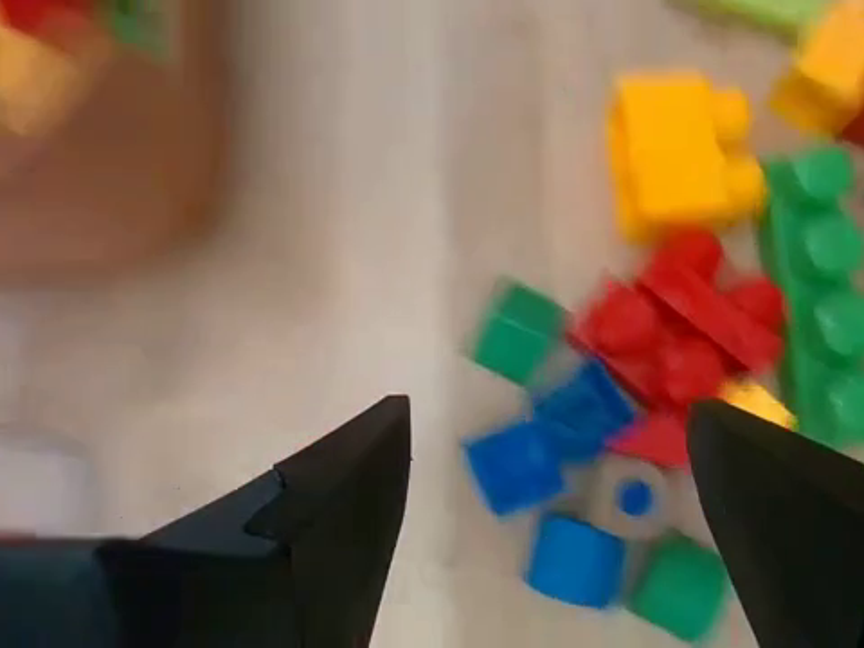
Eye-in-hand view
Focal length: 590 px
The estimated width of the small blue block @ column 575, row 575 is 35 mm.
